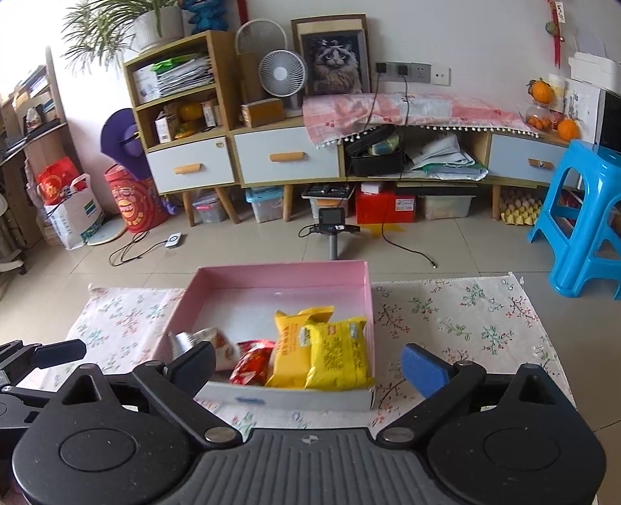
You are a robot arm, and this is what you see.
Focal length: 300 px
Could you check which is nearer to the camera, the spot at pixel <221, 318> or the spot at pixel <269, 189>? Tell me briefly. The spot at pixel <221, 318>, I think.
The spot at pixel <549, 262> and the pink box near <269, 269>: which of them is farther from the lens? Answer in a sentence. The spot at pixel <549, 262> sits farther back.
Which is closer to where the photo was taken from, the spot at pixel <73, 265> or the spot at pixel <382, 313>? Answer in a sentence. The spot at pixel <382, 313> is in front.
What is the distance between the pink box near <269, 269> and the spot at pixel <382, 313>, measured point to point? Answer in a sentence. That's roughly 0.169 metres.
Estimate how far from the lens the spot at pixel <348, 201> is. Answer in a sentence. The spot at pixel <348, 201> sits about 1.182 metres away.
